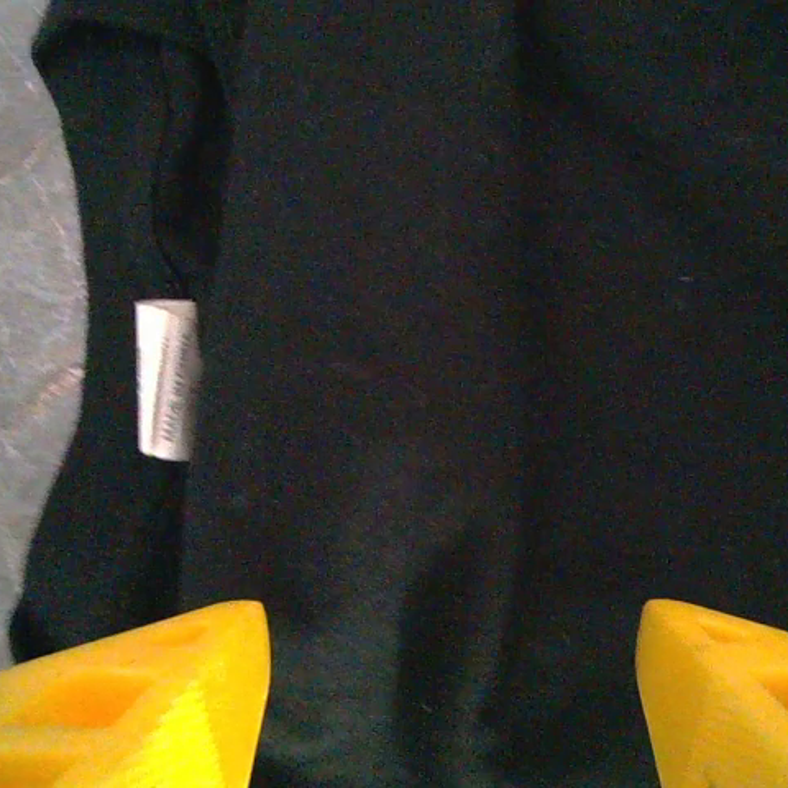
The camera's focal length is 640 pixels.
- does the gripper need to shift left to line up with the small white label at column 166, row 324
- yes
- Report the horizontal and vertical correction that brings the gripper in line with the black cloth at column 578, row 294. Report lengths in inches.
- Jog 1.0 inches right and 1.2 inches up.
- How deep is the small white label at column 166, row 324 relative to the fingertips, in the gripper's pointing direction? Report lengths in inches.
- 2.2 inches along the approach axis.
